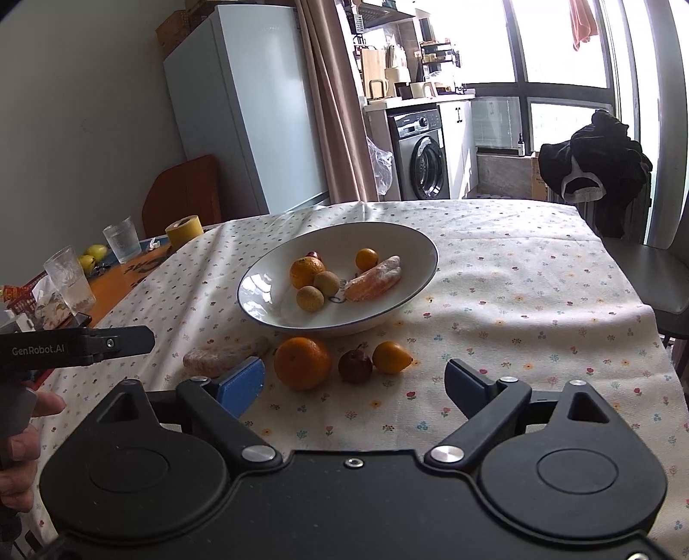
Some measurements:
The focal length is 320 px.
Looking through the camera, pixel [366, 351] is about 10.4 inches away.
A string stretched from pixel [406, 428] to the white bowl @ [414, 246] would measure 8.0 inches.
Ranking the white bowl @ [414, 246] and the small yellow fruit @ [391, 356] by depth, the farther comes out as the white bowl.
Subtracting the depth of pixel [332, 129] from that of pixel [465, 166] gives 45.3 inches.
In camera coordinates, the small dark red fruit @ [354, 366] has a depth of 9.0 inches.
